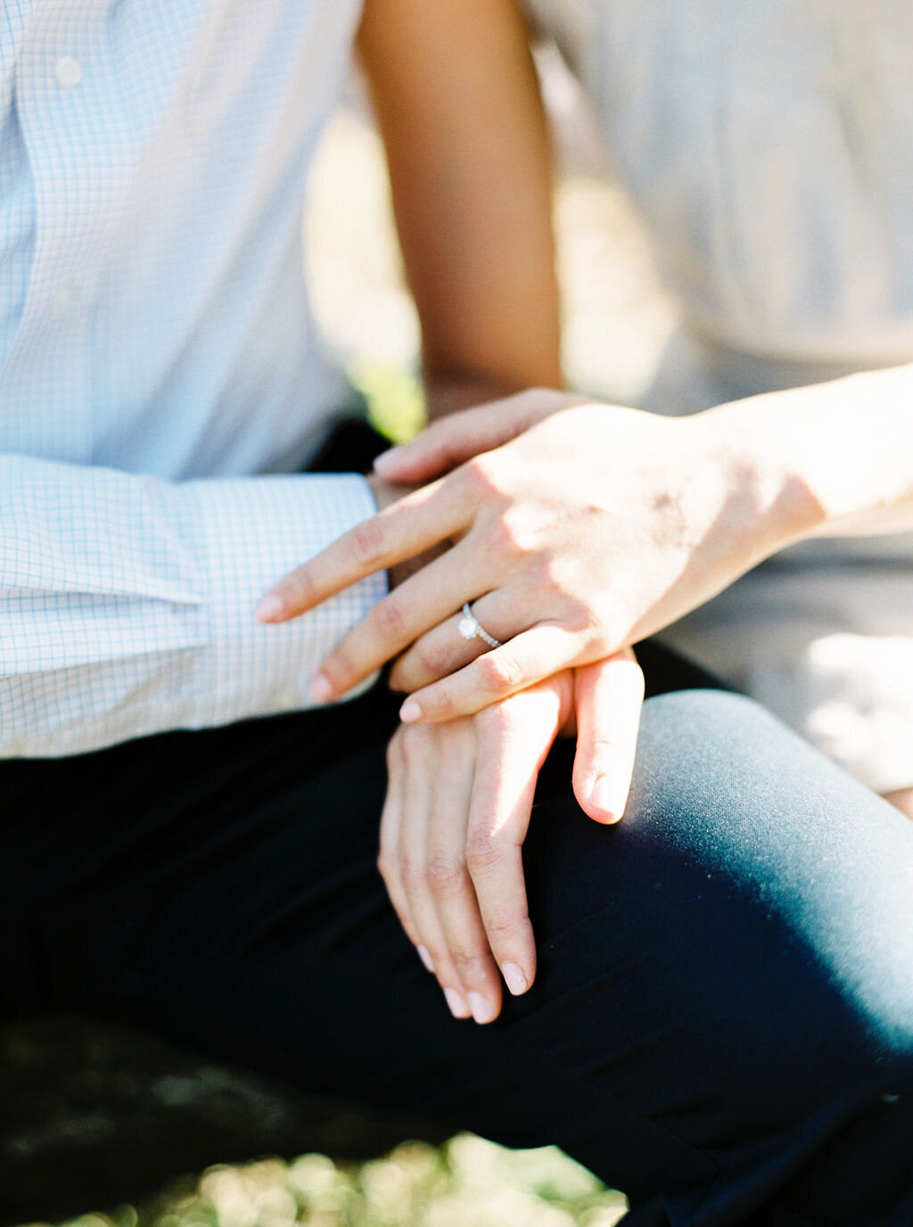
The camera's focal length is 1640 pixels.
The range from the camera to the shirt cuff is 0.559 m.
